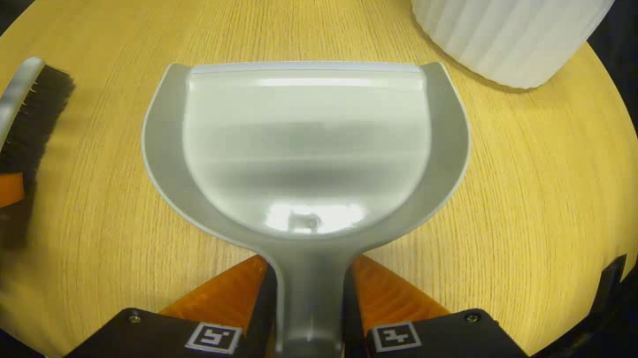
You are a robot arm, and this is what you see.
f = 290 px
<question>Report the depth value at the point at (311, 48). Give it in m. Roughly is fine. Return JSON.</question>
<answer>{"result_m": 0.21}</answer>
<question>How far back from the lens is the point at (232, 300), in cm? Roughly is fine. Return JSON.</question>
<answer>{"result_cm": 10}</answer>
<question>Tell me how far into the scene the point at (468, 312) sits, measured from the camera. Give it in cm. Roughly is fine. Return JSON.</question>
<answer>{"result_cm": 8}</answer>
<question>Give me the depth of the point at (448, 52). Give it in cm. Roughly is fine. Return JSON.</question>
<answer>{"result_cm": 20}</answer>
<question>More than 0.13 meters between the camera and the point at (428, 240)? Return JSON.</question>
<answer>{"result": true}</answer>
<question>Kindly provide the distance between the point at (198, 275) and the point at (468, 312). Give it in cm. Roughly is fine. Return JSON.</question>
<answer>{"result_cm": 14}</answer>
